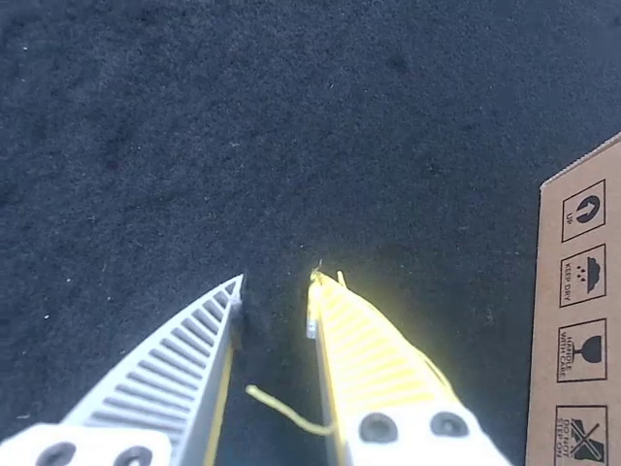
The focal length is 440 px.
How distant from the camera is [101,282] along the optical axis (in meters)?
0.168

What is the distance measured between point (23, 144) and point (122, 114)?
0.041 meters

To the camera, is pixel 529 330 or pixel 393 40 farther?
pixel 393 40

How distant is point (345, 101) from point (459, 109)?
66 mm

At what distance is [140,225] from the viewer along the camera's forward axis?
0.586ft

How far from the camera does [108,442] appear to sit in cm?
6.6

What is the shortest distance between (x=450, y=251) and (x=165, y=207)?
131 mm

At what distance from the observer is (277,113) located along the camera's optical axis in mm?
213

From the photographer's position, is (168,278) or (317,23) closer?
(168,278)

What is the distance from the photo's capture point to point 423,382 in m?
0.088

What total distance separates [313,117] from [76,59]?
111 mm

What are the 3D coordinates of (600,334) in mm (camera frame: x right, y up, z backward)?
(115, -41, -169)

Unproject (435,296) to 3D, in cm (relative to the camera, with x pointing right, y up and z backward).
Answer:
(6.1, -3.1, -19.8)

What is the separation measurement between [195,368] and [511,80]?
251 mm

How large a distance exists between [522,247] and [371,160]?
8.6cm

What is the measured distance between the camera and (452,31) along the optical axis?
0.263 m

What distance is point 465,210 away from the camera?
219 millimetres

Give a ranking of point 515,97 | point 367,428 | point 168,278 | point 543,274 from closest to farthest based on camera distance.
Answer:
point 367,428, point 168,278, point 543,274, point 515,97

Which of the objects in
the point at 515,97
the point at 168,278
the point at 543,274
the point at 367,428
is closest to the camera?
the point at 367,428

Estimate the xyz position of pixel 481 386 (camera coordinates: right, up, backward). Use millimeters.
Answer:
(77, -68, -188)

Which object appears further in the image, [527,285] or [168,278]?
[527,285]

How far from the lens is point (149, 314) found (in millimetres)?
168

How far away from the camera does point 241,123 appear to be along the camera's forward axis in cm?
20.7
